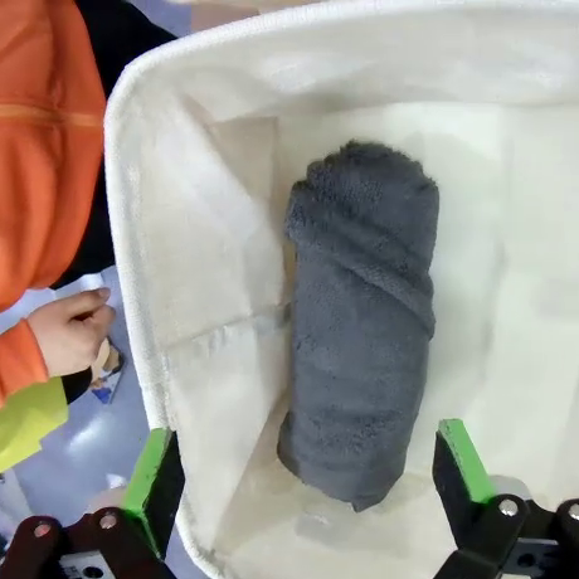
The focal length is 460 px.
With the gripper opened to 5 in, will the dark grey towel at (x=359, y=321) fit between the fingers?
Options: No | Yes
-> Yes
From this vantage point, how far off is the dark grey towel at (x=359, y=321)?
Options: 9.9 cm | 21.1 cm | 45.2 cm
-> 21.1 cm
